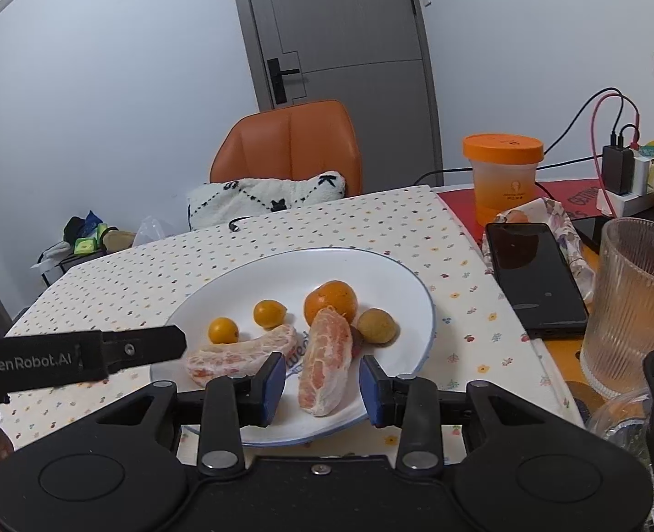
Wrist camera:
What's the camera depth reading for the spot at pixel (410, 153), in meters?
1.71 meters
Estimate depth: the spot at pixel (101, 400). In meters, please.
0.24 meters
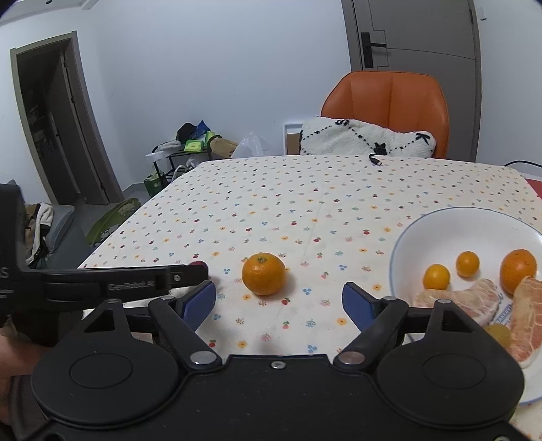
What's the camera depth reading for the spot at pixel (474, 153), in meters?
1.31 meters
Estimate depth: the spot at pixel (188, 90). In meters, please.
1.71 meters
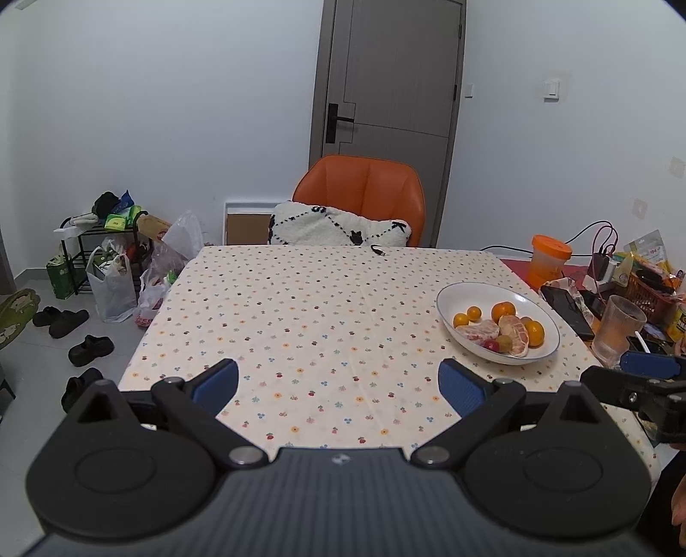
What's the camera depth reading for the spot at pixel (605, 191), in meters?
0.78 meters
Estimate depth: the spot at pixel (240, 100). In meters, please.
1.51 meters
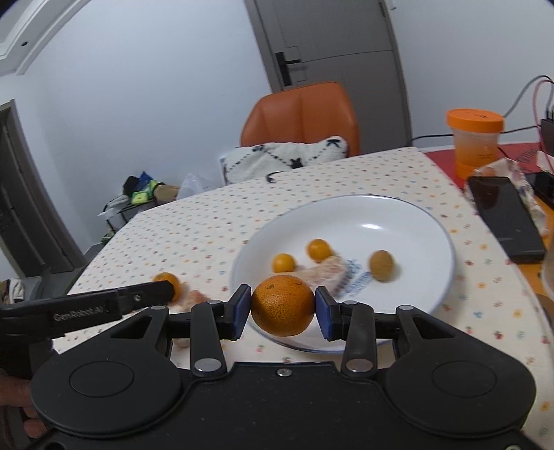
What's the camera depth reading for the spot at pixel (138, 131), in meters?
1.67 meters
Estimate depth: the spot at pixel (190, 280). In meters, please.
0.32 meters
